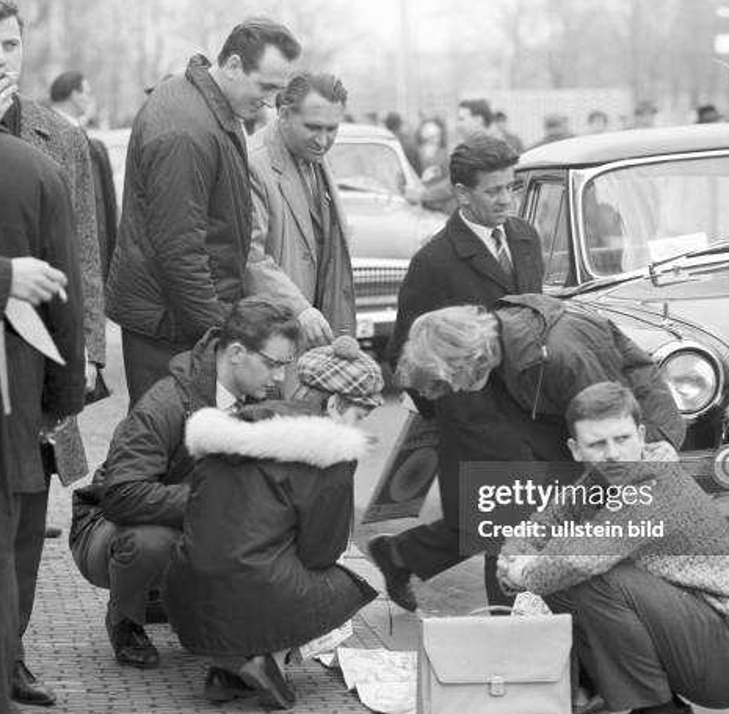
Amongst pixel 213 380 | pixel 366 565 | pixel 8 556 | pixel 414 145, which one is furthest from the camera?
pixel 414 145

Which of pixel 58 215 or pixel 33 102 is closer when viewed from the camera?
pixel 58 215

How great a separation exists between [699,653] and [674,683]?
0.12 m

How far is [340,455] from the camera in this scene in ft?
17.8

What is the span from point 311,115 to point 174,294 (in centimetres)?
95

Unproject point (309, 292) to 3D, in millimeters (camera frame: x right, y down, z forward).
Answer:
(-204, -239, 6922)

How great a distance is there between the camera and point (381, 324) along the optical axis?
13.4m

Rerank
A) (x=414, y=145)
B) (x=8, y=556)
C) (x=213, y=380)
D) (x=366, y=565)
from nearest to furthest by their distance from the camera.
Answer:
(x=8, y=556)
(x=213, y=380)
(x=366, y=565)
(x=414, y=145)

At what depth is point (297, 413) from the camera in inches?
215

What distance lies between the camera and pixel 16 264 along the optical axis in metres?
4.34

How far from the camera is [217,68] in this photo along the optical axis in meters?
6.50

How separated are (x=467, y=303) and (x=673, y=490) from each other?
1638 millimetres

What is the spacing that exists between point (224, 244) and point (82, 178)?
0.53m

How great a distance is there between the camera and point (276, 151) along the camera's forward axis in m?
6.89

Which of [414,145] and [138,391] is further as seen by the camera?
[414,145]

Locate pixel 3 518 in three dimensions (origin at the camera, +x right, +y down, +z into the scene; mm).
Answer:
(-858, 384, 4439)

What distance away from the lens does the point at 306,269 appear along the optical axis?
6.90 m

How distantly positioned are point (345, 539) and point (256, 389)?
1.80ft

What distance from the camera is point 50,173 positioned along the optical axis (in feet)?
16.0

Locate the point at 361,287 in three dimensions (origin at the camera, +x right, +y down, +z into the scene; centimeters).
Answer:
(-2, -51, 1364)

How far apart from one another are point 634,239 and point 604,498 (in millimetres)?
2455

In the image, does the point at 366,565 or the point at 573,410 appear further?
the point at 366,565

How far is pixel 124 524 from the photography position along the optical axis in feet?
19.0
